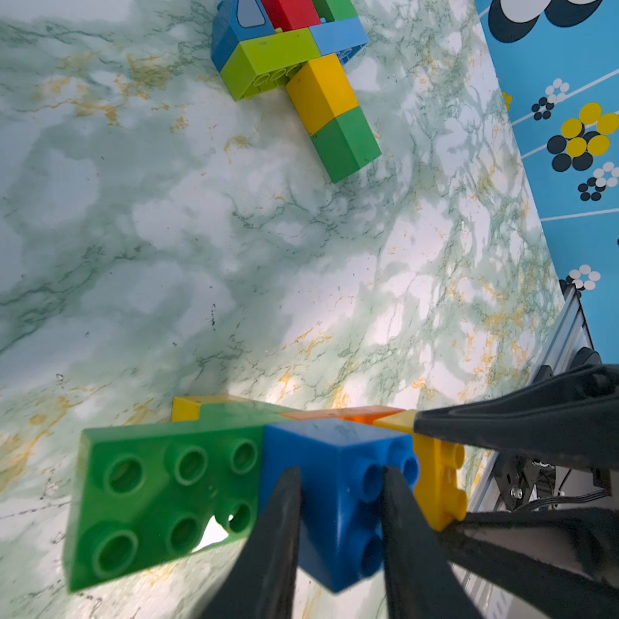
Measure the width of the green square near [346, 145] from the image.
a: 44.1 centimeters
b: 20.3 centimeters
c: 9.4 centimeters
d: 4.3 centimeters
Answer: d
